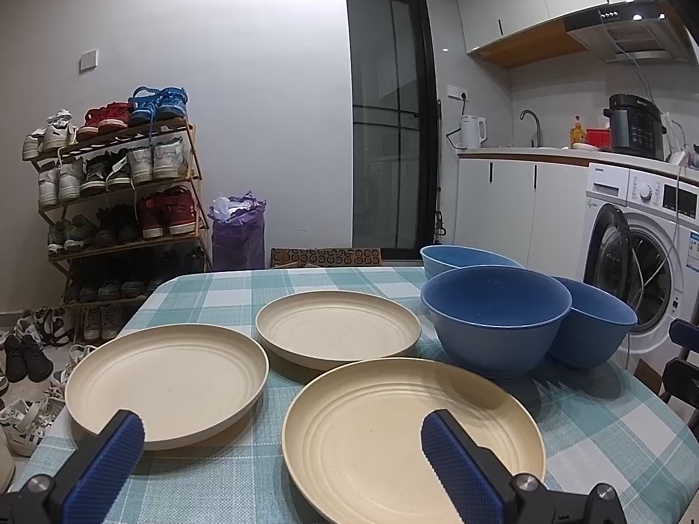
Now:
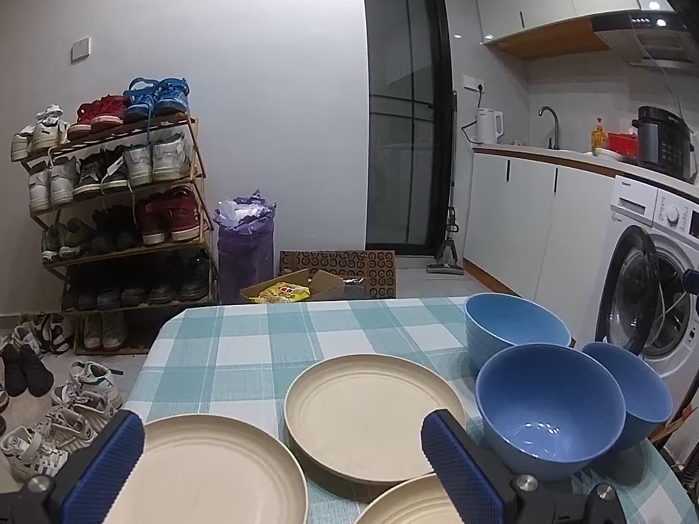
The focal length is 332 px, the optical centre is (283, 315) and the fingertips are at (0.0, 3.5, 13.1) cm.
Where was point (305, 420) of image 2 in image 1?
[275, 334]
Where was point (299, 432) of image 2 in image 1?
[269, 339]
